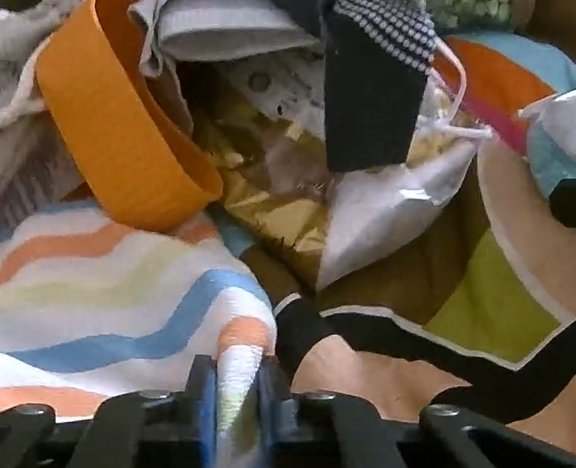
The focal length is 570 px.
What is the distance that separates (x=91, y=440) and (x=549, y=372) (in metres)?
0.164

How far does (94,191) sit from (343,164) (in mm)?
93

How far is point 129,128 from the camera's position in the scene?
7.64 inches

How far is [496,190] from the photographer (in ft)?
0.761

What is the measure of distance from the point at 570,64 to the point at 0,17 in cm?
33.1

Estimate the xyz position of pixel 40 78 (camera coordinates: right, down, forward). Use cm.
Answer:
(-9.5, -6.1, 19.9)

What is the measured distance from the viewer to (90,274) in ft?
0.605

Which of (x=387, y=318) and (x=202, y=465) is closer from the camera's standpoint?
(x=202, y=465)

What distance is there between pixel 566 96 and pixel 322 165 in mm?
105

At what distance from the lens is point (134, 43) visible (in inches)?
7.93

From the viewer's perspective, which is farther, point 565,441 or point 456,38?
point 456,38

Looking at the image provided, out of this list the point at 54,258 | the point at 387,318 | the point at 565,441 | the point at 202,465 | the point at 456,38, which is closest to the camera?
the point at 202,465

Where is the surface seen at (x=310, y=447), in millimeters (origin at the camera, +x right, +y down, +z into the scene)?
(4, 38, 96)

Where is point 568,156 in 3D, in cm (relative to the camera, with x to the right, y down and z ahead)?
(11.4, -3.1, 20.7)

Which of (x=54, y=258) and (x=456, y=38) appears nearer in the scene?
(x=54, y=258)

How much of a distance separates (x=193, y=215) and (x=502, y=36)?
9.27 inches

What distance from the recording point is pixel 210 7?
19.5 cm

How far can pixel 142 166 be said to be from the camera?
198mm

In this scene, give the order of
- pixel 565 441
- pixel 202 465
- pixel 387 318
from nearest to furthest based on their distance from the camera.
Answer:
pixel 202 465
pixel 565 441
pixel 387 318

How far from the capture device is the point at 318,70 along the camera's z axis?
21.6 cm

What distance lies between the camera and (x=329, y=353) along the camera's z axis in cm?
18.4

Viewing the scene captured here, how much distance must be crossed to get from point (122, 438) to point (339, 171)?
140 mm

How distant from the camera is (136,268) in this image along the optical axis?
18.7 centimetres
